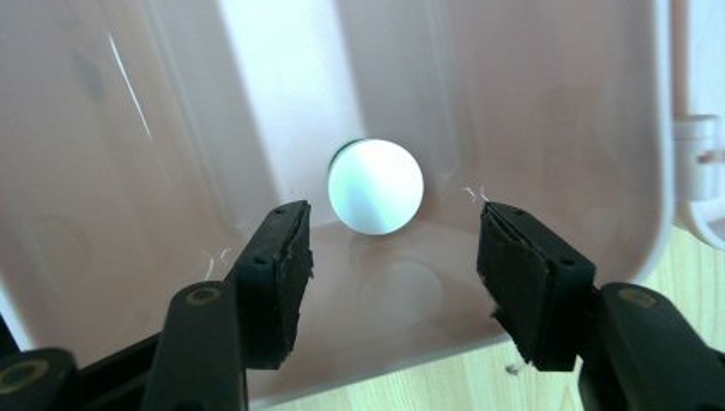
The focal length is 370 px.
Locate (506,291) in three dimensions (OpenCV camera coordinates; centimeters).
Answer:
(3.3, 2.0, 8.5)

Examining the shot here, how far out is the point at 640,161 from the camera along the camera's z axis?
94 mm

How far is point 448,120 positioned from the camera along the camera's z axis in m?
0.21

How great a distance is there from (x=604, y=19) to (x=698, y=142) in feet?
0.13

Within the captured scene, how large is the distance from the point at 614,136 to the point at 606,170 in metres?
0.01

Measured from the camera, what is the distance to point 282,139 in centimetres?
20.1

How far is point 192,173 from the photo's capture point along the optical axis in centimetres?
20.0

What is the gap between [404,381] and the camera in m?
0.25

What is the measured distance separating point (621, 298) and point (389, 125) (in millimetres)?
155

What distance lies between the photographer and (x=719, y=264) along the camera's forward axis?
9.84 inches

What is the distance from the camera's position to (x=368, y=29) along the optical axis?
0.19 m

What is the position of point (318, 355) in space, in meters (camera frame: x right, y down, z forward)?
(-0.012, 0.042, 0.105)

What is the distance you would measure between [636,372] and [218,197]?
0.640 feet

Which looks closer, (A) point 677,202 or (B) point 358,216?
(A) point 677,202

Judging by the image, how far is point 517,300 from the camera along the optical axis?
0.264 feet

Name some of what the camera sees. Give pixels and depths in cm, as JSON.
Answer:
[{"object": "bottle", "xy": [373, 187], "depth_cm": 15.4}, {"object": "box", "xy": [129, 129], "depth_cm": 18.8}]

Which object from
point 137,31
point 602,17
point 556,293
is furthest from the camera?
point 137,31

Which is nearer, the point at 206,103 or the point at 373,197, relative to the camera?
the point at 373,197
